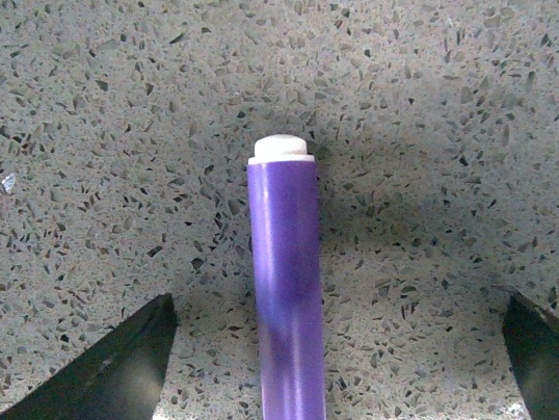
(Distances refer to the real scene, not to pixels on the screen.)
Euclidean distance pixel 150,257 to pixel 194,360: 28 mm
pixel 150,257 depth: 104 mm
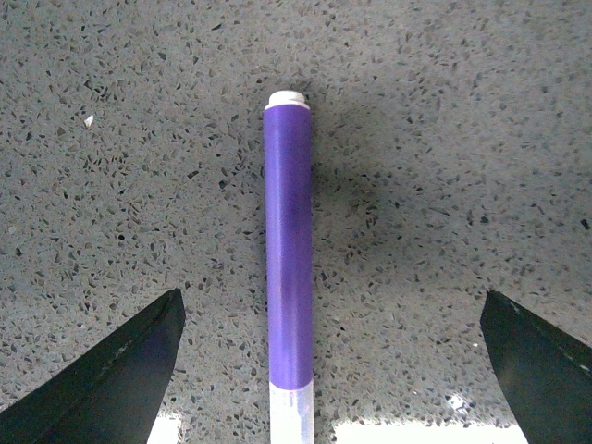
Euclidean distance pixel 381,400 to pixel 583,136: 123 mm
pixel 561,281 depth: 137 mm
